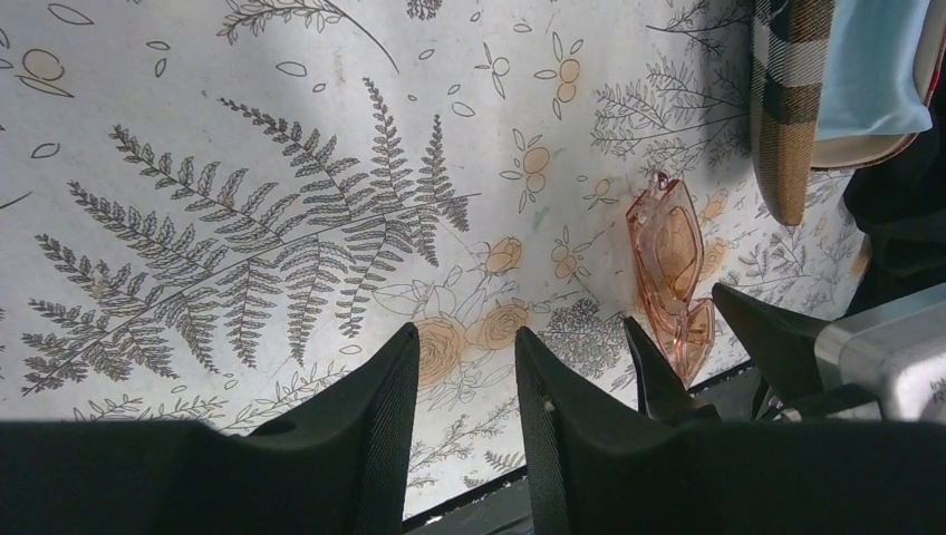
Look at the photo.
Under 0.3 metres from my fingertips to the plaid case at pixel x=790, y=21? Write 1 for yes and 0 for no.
1
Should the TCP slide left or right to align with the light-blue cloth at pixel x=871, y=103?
Right.
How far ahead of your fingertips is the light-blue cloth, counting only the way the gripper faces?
0.140 metres.
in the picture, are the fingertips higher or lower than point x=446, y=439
Higher.
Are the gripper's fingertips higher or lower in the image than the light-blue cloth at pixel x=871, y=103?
Lower.
